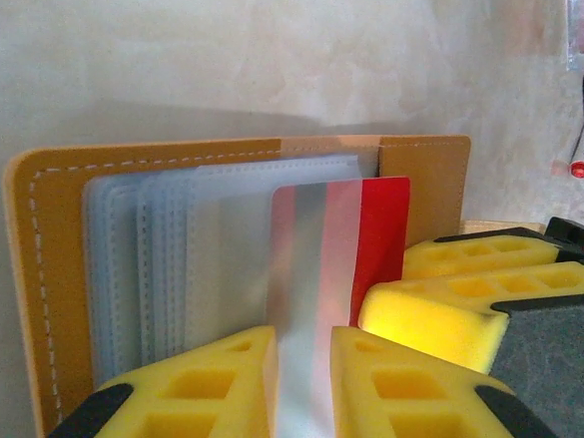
- Tool tip up/down in camera frame to the card holder seen at (46,179): Up.
- required lateral move for the card holder seen at (46,179): Left.
